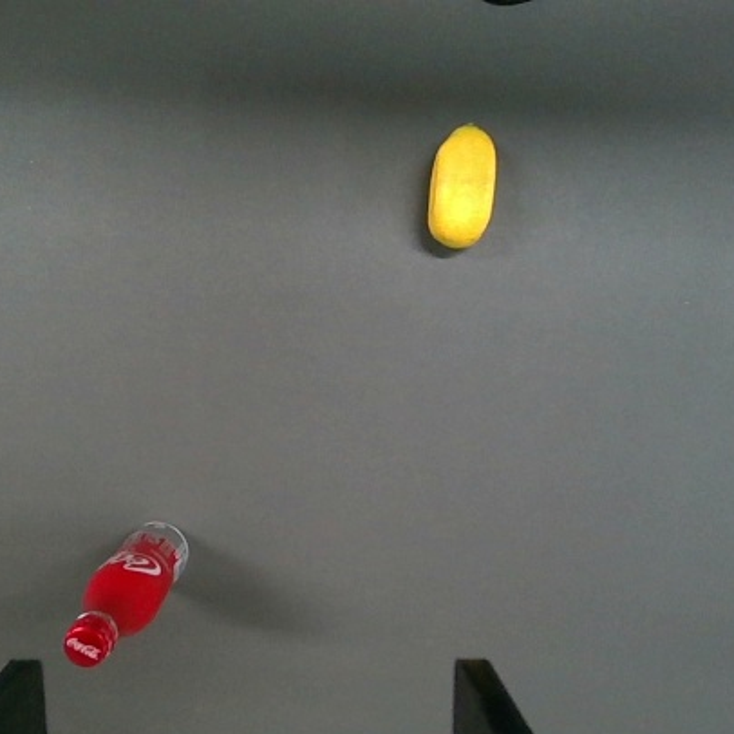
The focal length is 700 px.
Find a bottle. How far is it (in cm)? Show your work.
Position in the image: (129, 586)
Endpoints: (98, 571), (151, 620)
Size in pixels = √((151 − 98)² + (620 − 571)²) = 72 px
Physical size ≈ 5.0 cm
Distance from the camera = focal length × physical size / size in pixels = 700 × 5.0 / 72 = 48.6 cm
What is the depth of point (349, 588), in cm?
59.4
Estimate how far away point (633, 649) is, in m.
0.595
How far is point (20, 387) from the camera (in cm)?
57.8
